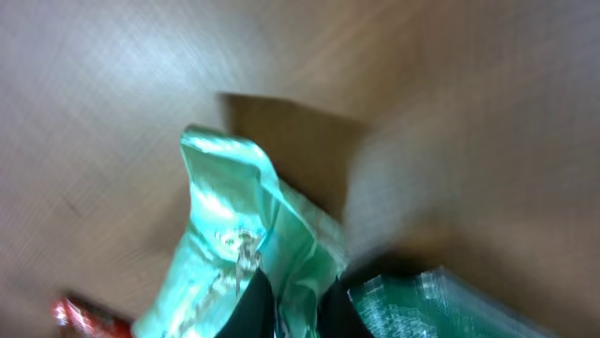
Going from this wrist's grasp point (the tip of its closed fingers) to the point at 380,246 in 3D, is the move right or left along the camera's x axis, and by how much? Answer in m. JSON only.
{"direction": "right", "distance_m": 0.031}

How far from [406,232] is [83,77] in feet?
0.359

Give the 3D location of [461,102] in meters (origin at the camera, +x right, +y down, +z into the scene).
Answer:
(0.038, -0.015, 0.070)

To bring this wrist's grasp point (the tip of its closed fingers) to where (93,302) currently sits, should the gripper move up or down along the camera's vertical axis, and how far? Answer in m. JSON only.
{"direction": "down", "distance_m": 0.058}

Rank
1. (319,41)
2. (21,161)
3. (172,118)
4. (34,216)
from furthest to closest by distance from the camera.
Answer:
(34,216) > (21,161) > (172,118) > (319,41)

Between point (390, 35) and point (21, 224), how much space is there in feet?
0.610

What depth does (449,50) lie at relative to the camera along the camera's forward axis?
0.208ft

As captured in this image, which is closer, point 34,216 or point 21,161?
point 21,161

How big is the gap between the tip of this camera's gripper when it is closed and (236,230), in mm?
25

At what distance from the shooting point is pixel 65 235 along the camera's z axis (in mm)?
148

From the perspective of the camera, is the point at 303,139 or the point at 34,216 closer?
the point at 303,139

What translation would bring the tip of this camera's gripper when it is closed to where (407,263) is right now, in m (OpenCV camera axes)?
(0.042, 0.001, 0.020)

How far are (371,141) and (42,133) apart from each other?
0.356 feet

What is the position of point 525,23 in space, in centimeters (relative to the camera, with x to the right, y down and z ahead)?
(4.4, -2.8, 5.8)

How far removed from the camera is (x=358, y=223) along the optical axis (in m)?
0.105

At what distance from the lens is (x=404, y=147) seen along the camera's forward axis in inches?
3.20

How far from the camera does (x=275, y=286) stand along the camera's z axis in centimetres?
7.7

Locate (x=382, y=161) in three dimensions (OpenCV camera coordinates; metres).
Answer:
(0.024, -0.002, 0.085)

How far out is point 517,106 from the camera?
6.9 centimetres

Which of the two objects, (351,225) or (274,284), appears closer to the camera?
(274,284)

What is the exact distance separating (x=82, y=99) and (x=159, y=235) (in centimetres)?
6.6

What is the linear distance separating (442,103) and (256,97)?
0.045 meters

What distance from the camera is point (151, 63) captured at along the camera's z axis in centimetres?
7.7

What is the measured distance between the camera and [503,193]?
86 mm

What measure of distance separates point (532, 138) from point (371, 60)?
4.4cm

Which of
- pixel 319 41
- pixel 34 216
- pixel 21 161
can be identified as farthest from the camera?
pixel 34 216

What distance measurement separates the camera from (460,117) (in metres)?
0.073
